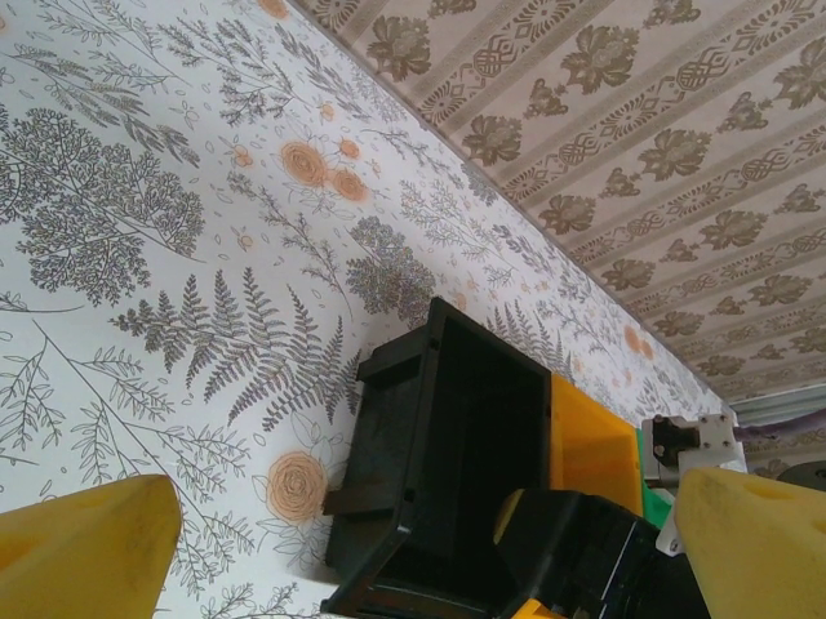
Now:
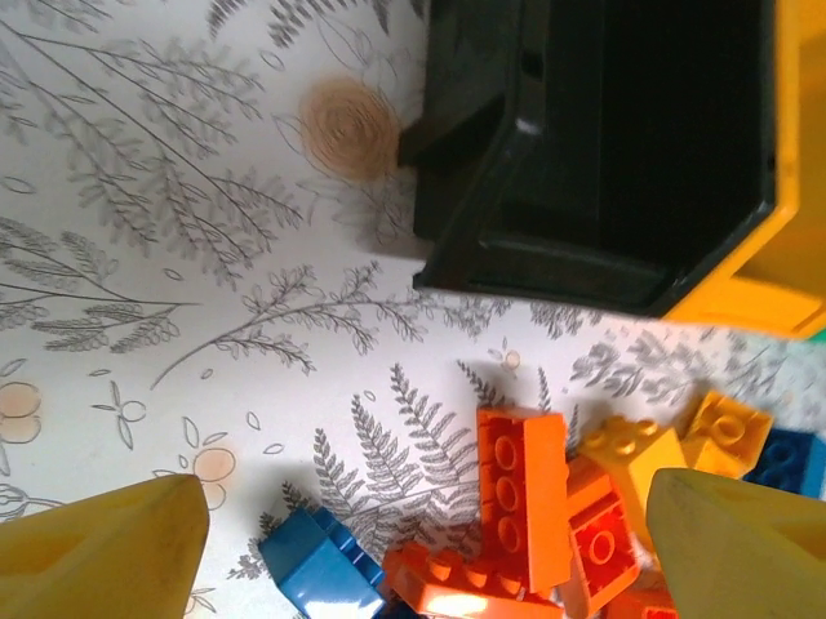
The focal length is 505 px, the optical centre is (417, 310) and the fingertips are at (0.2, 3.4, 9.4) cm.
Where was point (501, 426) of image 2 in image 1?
out of view
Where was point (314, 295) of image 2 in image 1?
[248, 607]
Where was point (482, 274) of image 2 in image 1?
[367, 604]
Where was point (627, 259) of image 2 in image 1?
[463, 599]
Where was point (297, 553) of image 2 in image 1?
out of view
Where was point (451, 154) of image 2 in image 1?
[359, 520]
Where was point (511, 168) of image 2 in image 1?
[392, 550]
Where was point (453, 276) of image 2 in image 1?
[348, 607]
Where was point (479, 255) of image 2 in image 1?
[367, 593]
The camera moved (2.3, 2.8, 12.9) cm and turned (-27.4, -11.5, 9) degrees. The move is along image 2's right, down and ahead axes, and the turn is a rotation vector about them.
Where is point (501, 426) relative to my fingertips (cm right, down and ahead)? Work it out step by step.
Match in image 1: out of view, so can't triangulate
Depth ≈ 20.0 cm
Right of the camera = (x - centre x) * depth / focal length = (501 - 417) * 20.0 / 505 = 3.3 cm
Down from the camera = (y - centre y) * depth / focal length = (426 - 310) * 20.0 / 505 = 4.6 cm
From the fingertips = (right, down, depth) - fingertips = (3.3, 4.6, 20.0) - (0.2, 3.4, 9.4) = (3.1, 1.2, 10.6) cm
Between the fingers? no
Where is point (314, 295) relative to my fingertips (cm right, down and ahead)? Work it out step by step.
Match in image 1: (248, 607)
Lens distortion: small
With the camera's turn undone = (248, 607) rotated by (27.4, 11.5, -9) degrees = (394, 343)
Parallax in x = 394 - 314 = 80 px
Pixels from centre = 394 - 417 = -23 px
Depth = (focal length * move right - pixels from centre * move ahead) / parallax = (505 * 2.3 - (-23) * 12.9) / 80 = (1161.5 - (-296.7)) / 80 = 1458.2 / 80 = 18.2 cm
Right of the camera = (x - centre x) * depth / focal length = (314 - 417) * 18.2 / 505 = -3.7 cm
Down from the camera = (y - centre y) * depth / focal length = (295 - 310) * 18.2 / 505 = -0.5 cm
From the fingertips = (right, down, depth) - fingertips = (-3.7, -0.5, 18.2) - (0.2, 3.4, 9.4) = (-3.9, -3.9, 8.8) cm
Between the fingers? no
